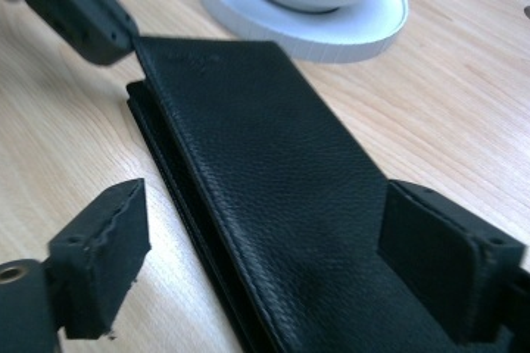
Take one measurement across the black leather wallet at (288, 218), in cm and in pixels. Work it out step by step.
Real span ≈ 9.0 cm
Edges: (209, 277), (368, 159)
Span in the image = √((368 - 209)² + (277 - 159)²) = 198 px
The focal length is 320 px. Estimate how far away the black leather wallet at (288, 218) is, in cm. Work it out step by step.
Depth = focal length × real span / span in the image = 320 × 9.0 / 198 = 14.5 cm
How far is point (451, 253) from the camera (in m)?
0.069
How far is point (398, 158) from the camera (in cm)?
18.1
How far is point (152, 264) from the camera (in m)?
0.127
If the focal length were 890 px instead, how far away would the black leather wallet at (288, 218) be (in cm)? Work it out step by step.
Depth = focal length × real span / span in the image = 890 × 9.0 / 198 = 40.5 cm
